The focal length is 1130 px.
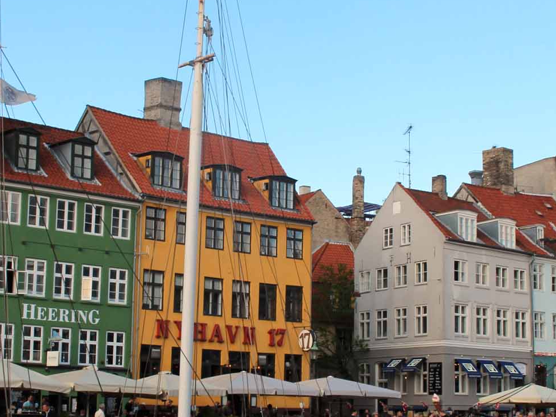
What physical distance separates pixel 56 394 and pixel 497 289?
2643cm

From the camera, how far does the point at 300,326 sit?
178ft

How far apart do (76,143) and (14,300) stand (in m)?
7.85

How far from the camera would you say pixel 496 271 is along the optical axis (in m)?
62.0

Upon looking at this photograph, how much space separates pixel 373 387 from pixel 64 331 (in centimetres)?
1350

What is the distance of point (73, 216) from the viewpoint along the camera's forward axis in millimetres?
48033

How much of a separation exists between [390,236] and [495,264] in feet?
19.9

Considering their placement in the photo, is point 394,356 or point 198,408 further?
point 394,356

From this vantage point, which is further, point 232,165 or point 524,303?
point 524,303

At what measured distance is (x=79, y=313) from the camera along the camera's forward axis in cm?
4703

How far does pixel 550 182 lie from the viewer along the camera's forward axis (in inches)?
2923

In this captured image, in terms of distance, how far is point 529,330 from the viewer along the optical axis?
2482 inches

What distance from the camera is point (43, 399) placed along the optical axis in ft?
136

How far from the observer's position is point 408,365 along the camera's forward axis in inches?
2327

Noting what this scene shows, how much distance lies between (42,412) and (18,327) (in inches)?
369

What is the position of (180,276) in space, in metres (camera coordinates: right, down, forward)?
(-4.41, 3.07, 50.88)

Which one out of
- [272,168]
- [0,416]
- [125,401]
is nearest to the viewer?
[0,416]

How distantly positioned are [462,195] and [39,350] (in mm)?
30064

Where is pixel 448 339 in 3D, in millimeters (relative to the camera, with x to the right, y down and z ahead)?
(8893, 6845, 58510)

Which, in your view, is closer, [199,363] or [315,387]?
[315,387]

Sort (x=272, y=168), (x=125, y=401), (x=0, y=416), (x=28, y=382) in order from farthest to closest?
(x=272, y=168)
(x=125, y=401)
(x=0, y=416)
(x=28, y=382)

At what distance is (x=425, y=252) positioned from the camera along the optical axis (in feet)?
198

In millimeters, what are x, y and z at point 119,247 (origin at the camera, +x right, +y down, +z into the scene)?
(-6906, 1698, 49018)
